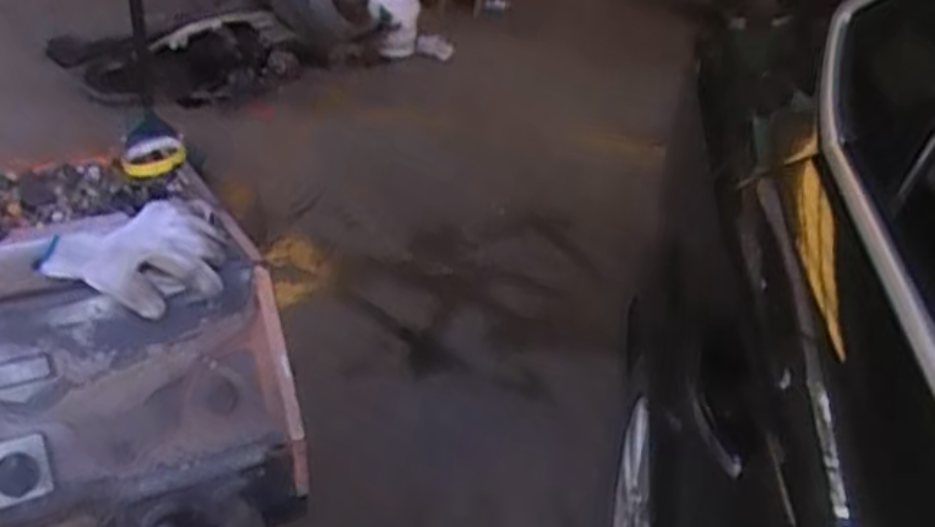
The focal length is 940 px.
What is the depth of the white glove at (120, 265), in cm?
99.4
